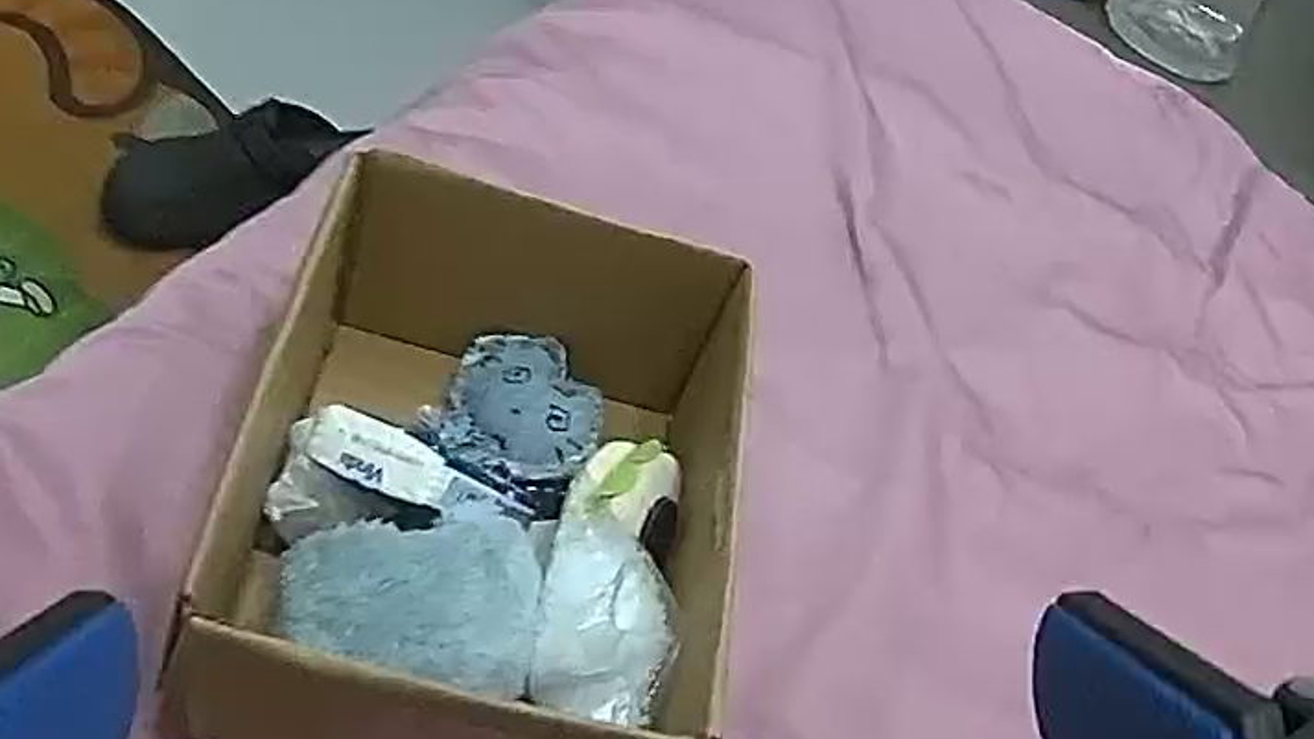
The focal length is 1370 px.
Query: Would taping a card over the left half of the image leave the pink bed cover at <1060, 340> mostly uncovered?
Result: Yes
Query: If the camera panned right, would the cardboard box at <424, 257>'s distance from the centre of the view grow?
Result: Yes
